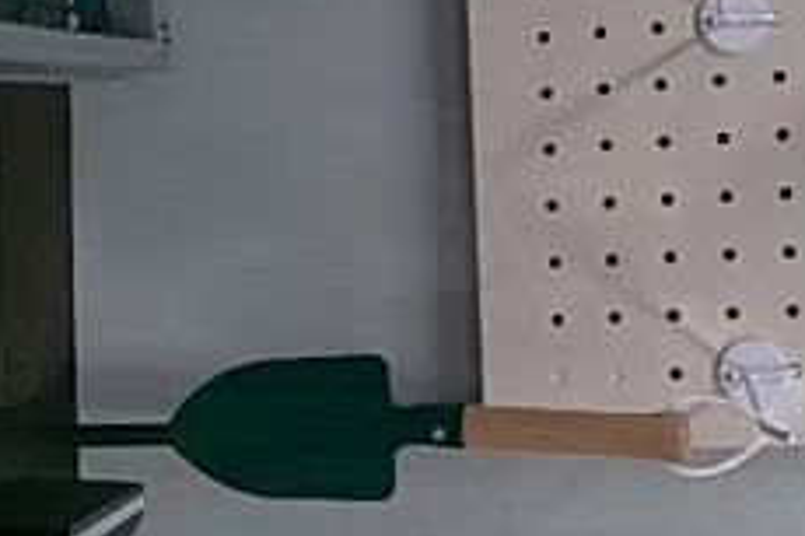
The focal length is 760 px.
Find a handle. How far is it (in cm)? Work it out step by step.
Position in the image: (498, 429)
Endpoints: (463, 429), (690, 438)
Apparent span = √((690 − 463)² + (438 − 429)²) = 227 px
Actual span ≈ 8.8 cm
Depth = focal length × actual span / apparent span = 760 × 8.8 / 227 = 29.5 cm
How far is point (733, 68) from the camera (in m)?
0.378
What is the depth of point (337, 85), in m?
0.438
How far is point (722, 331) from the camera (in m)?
0.375
